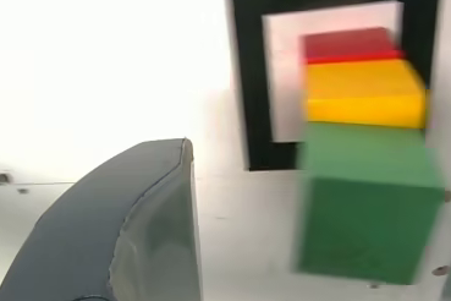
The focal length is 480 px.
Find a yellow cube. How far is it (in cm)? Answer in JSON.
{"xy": [359, 92], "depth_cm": 17.1}
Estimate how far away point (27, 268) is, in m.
0.083
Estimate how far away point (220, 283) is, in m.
0.336
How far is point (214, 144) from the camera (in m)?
0.277
